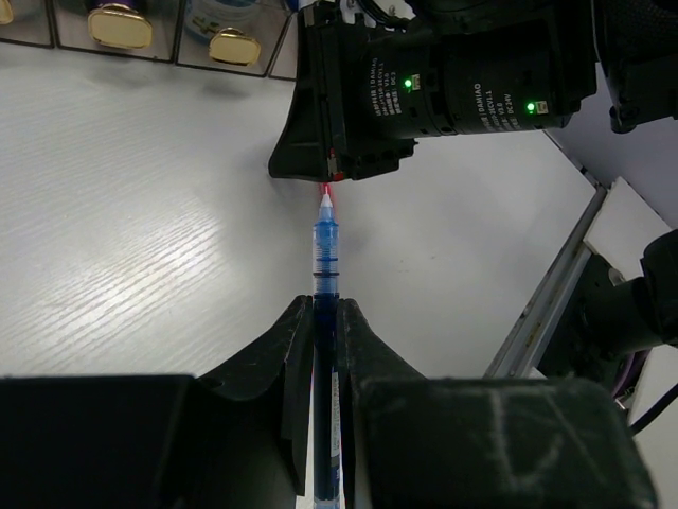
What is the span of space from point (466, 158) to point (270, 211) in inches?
9.81

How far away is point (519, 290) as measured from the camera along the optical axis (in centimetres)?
40.0

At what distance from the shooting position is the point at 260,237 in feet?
0.984

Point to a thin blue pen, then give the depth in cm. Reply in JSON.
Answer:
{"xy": [325, 256], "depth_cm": 14.6}

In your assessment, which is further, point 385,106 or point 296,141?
point 296,141

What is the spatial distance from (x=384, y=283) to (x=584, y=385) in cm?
29.5

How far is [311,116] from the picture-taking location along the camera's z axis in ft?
0.880

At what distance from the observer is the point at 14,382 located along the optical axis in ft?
0.113

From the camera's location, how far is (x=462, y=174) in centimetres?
43.8

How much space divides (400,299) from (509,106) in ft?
0.583

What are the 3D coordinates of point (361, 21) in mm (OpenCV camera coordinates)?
(11, -133, 229)

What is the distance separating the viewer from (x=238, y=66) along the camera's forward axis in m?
0.349

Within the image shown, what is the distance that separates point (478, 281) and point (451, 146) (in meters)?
0.161

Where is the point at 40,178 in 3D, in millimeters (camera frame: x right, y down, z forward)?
(-184, -50, 250)

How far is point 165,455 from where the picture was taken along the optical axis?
3.2cm

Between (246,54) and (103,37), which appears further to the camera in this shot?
(246,54)

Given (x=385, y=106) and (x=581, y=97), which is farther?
(x=385, y=106)

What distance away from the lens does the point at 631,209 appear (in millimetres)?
569
